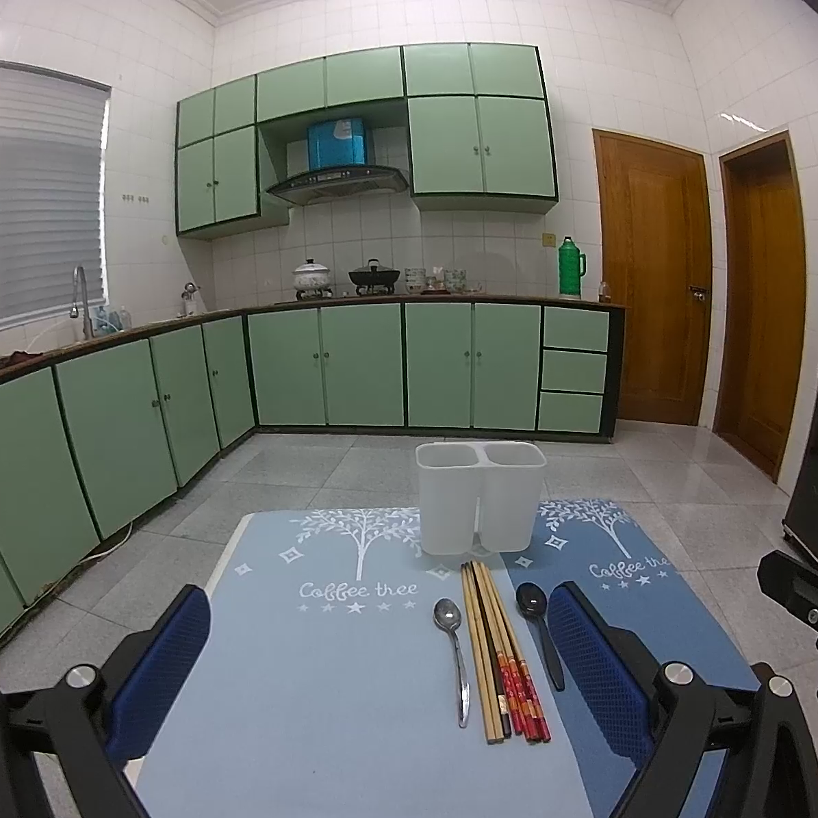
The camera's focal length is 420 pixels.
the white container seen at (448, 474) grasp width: 6.8 centimeters
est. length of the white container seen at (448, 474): 13.8 centimeters
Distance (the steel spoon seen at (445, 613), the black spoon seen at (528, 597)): 9.1 centimeters
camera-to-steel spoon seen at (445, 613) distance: 40.5 centimeters
